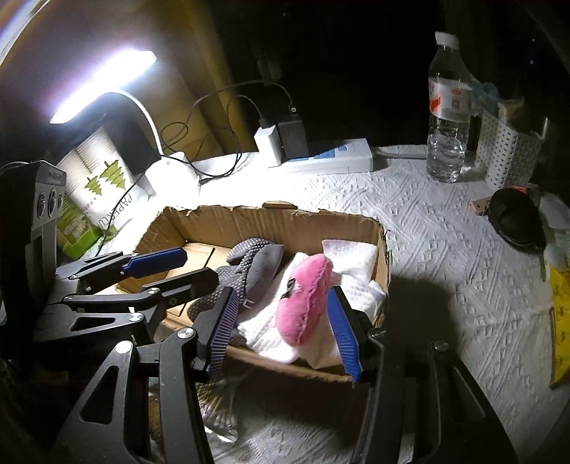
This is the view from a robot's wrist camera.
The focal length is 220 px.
Less than 40 centimeters from the camera: is that where the grey dotted glove at pixel [249, 268] is?
Answer: Yep.
How far off is the torn cardboard box at pixel [356, 223] from whoever took this picture? (Unit: centimetres)
Answer: 18.2 centimeters.
Depth order question: does the white cloth at pixel [353, 257] come after the white power strip at pixel [331, 157] going away from the camera?
Answer: Nope.
Does the paper-cup pack at pixel [103, 186] or the surface at [293, 372] sit farther from the camera?
Answer: The paper-cup pack at pixel [103, 186].
Work out how far the white power strip at pixel [331, 157] is from the paper-cup pack at pixel [103, 186]. (Unit: centimetres)
Answer: 42.9 centimeters.
Estimate the camera's range to the surface at [353, 89]. (Unit: centimetres)
Answer: 40.6 centimeters.
Guess how far the surface at [356, 232] is from the lens. (Unit: centimetres)
Answer: 18.7 centimeters.
The surface at [423, 165] is further than the surface at [300, 371] by how much? (Unit: centimetres)
Answer: 19.4 centimeters.
